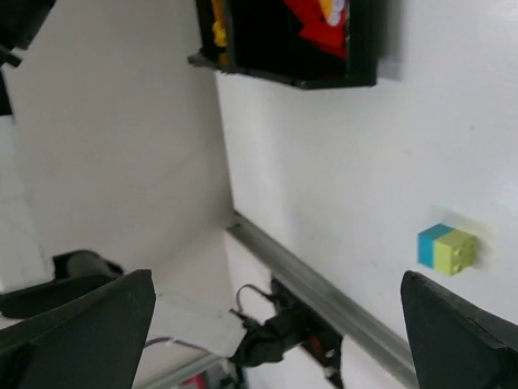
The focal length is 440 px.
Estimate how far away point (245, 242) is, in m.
0.874
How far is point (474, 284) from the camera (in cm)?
41.2
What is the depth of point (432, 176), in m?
0.411
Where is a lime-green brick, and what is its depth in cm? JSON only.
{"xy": [456, 247], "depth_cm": 38.2}
